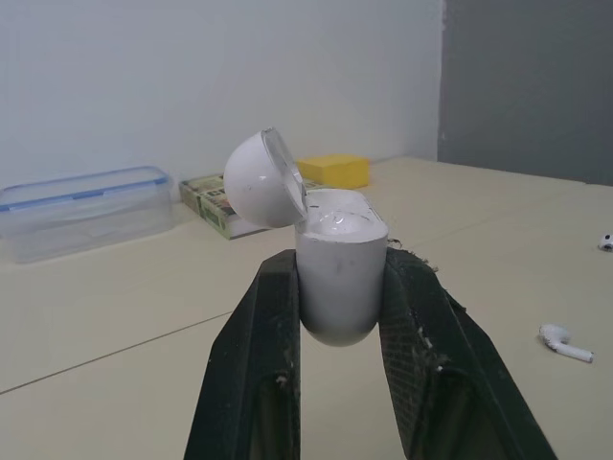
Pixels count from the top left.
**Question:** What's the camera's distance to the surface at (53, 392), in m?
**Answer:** 0.23

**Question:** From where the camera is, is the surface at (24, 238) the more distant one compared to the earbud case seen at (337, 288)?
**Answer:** Yes

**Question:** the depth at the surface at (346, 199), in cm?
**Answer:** 8

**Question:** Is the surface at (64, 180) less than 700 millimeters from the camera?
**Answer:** Yes

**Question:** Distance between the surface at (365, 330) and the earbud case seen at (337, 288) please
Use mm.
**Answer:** 13

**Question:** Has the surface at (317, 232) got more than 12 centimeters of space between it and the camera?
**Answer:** No

